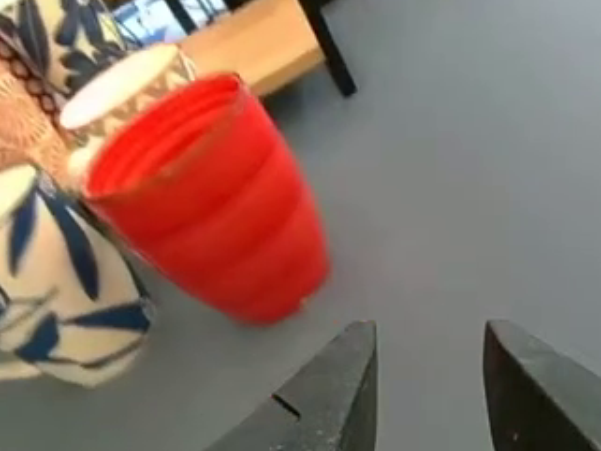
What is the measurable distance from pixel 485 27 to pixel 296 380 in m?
0.414

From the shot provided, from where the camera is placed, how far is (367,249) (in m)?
0.322

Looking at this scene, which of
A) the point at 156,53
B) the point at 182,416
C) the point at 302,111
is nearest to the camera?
the point at 182,416

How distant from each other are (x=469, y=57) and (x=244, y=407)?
27.9 centimetres

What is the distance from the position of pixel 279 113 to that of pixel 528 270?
28.8 centimetres

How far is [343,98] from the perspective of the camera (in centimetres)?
46.2

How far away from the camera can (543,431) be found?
74 mm

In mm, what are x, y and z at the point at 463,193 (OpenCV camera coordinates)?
(86, -17, 316)

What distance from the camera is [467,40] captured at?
43.2cm

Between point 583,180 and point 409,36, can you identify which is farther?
point 409,36

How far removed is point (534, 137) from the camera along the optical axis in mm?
320

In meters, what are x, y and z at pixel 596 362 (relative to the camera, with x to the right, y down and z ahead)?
(0.109, 0.051, 0.211)

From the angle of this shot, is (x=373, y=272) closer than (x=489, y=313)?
No

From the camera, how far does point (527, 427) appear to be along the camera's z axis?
8.0 centimetres

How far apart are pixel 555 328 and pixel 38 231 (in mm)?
236

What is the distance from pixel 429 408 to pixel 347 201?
6.18 inches

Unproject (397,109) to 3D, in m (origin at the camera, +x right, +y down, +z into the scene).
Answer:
(0.066, -0.078, 0.410)

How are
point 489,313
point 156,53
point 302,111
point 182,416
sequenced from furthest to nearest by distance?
point 302,111 → point 156,53 → point 182,416 → point 489,313

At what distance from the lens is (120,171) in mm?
307

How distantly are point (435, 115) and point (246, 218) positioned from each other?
0.169 m

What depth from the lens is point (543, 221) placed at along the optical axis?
10.76 inches

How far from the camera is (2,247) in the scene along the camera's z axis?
293 mm

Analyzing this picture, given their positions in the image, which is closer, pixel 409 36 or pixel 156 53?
pixel 156 53
